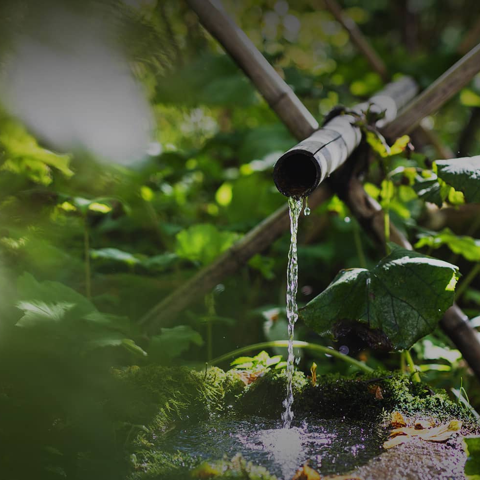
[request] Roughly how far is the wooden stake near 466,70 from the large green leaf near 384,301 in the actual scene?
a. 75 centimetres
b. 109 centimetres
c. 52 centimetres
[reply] c.
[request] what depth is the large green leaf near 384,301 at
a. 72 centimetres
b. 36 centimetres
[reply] a.
